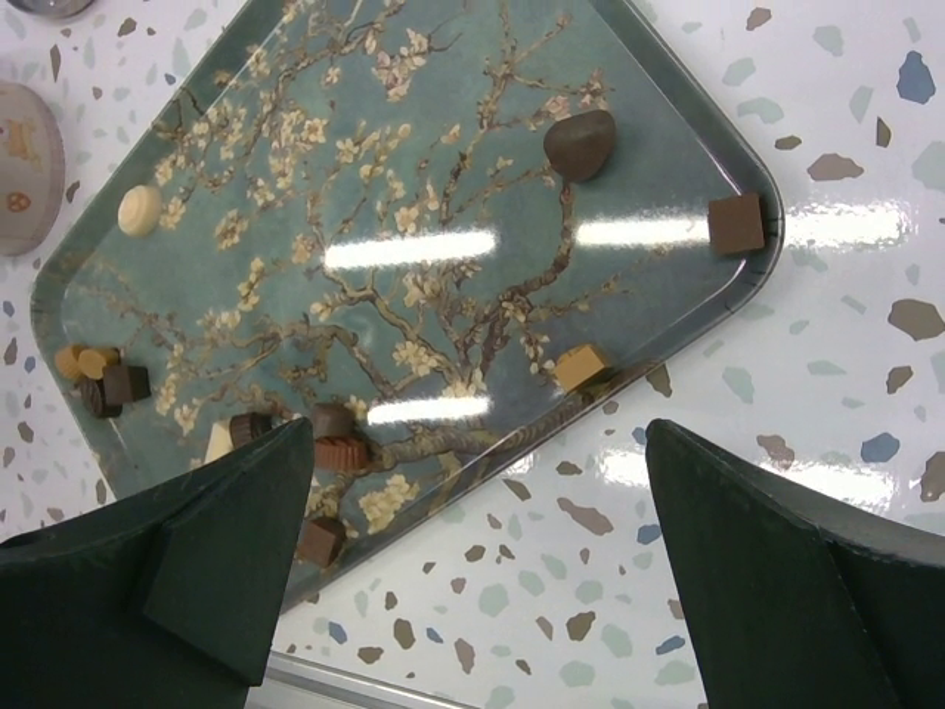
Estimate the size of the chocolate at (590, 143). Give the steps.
Actual size ≈ 3.1 cm
Edges: (549, 159), (614, 135)
Size in pixels = √((614 - 549)² + (159 - 135)²) = 69 px
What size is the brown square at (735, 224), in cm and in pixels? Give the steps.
Actual size ≈ 2.3 cm
Edges: (732, 198), (739, 253)
Size in pixels = √((739 - 732)² + (253 - 198)²) = 55 px
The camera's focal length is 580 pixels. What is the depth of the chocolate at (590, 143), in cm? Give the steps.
Depth = focal length × actual size / size in pixels = 580 × 3.1 / 69 = 26.1 cm
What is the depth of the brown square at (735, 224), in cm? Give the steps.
Depth = focal length × actual size / size in pixels = 580 × 2.3 / 55 = 24.3 cm
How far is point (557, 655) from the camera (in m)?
0.314
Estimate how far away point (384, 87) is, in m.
0.322
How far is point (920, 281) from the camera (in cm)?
24.1
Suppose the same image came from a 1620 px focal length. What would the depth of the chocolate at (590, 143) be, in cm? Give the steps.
Depth = focal length × actual size / size in pixels = 1620 × 3.1 / 69 = 72.8 cm
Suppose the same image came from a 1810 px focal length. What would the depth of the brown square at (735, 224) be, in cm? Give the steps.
Depth = focal length × actual size / size in pixels = 1810 × 2.3 / 55 = 75.7 cm
